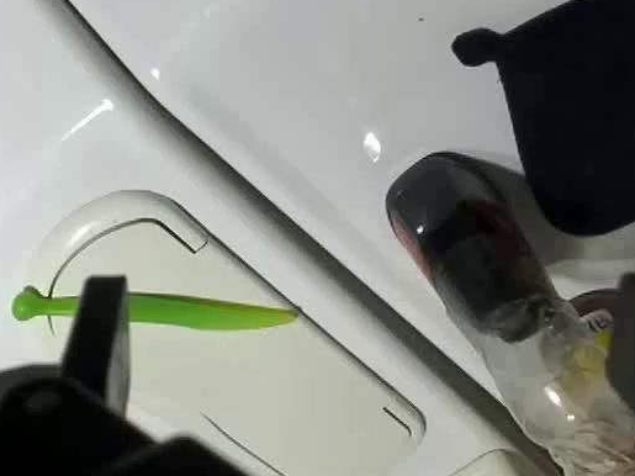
The photo places the surface at <220, 125> at a depth of 51 cm.
Along the camera's viewing axis, the surface at <118, 53> is 49 cm out.
Taking depth into account, the surface at <491, 170> and the surface at <118, 53> are 24 cm apart.
